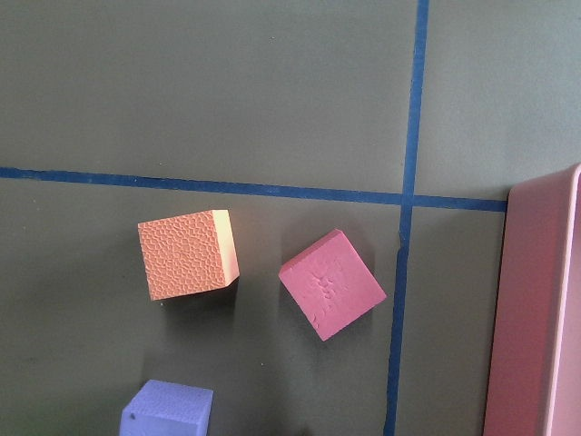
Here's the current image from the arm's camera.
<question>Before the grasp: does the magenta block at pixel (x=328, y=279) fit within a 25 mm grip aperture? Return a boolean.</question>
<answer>False</answer>
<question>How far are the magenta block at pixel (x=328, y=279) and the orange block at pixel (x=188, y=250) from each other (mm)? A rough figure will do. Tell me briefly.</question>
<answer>Straight line: 109 mm.</answer>
